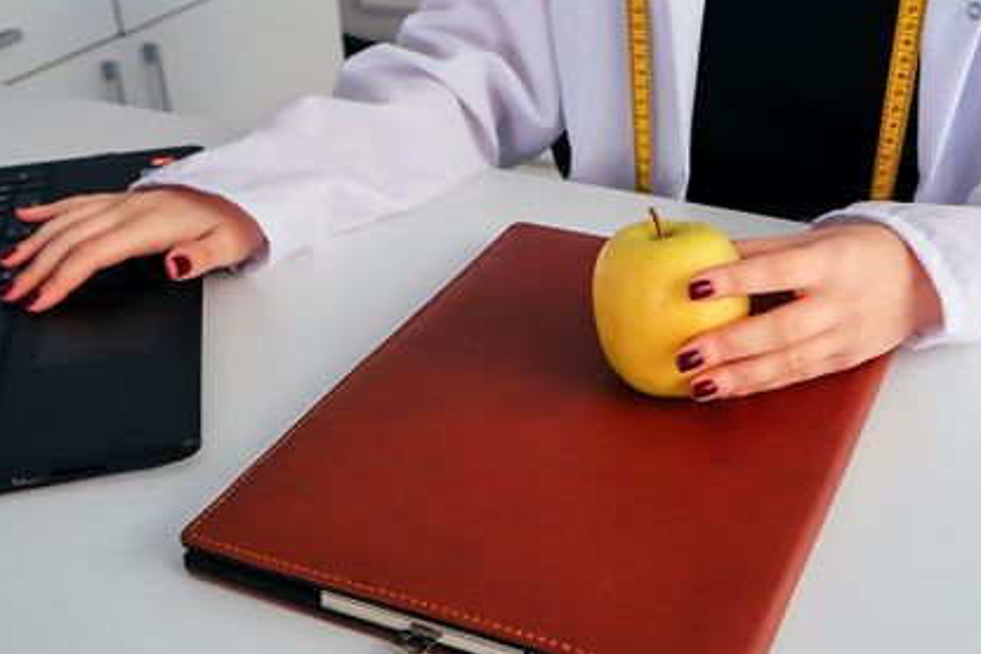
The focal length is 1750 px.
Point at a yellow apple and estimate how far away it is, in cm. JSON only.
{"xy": [659, 298], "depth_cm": 76.7}
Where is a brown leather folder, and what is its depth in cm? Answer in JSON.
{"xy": [545, 499], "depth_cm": 71.6}
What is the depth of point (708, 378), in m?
0.761
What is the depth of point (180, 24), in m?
2.027
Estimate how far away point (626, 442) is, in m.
0.749
